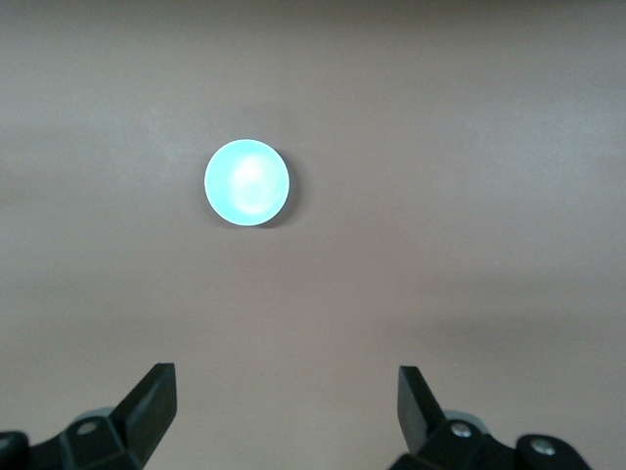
Question: So is pixel <267, 359> further from the camera than 0.3 m, would you say? Answer in JSON.
Answer: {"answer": true}

Question: How far from the camera would you say pixel <282, 401> is? I need it in m. Answer in JSON.
Answer: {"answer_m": 0.610}

Question: what depth is pixel <455, 402> at
I need it in m. Answer in JSON.
Answer: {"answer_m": 0.597}

Question: Say the depth of pixel <314, 286>. I need it in m. Answer in JSON.
Answer: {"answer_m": 0.585}

Question: Find the distance between pixel <470, 98> and the camera. I need it in m. Answer in JSON.
Answer: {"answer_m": 0.543}

Question: Give me the range from the camera to pixel <97, 357>. I need it in m. Answer in JSON.
Answer: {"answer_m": 0.616}

